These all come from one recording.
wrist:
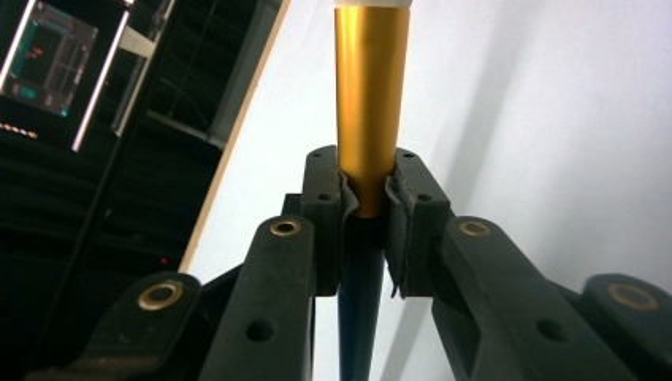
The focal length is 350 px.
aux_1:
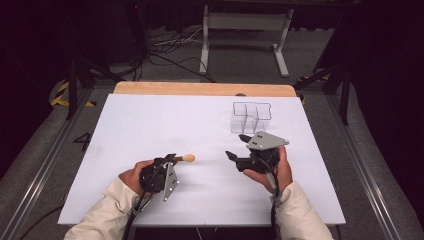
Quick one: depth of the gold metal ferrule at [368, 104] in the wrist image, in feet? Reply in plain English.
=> The depth is 0.3 feet.
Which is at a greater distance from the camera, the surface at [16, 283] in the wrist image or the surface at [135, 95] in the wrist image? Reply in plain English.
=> The surface at [16, 283] in the wrist image.
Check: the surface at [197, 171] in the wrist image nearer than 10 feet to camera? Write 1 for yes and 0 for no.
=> 1
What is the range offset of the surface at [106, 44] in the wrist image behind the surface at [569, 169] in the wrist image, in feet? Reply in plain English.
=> Around 4.1 feet, I think.
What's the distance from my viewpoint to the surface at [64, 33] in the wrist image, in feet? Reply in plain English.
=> It's 4.2 feet away.
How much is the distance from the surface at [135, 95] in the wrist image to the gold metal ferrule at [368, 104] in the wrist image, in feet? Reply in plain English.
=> About 4.2 feet apart.
